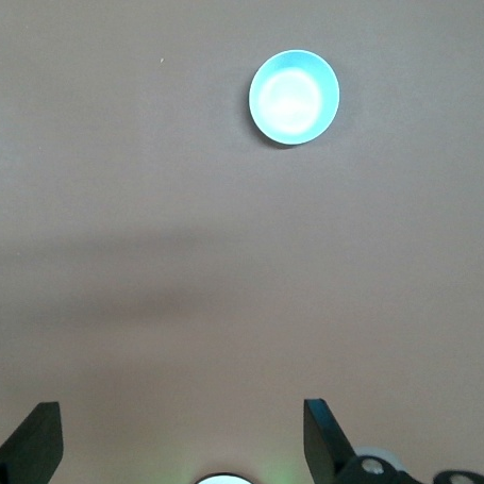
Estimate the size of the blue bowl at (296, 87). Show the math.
Real size ~ 12.2 cm
Edge pixels: (294, 50), (294, 144)
Size in the image = 144 - 50 = 94 px
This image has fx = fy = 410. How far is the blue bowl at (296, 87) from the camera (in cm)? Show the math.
Distance = focal length * real size / size in the image = 410 * 12.2 / 94 = 53.2 cm
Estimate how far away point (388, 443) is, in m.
0.69
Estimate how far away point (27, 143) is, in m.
0.61
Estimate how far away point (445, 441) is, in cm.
68.4
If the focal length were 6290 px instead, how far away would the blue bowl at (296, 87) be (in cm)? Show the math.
Distance = focal length * real size / size in the image = 6290 * 12.2 / 94 = 816.4 cm
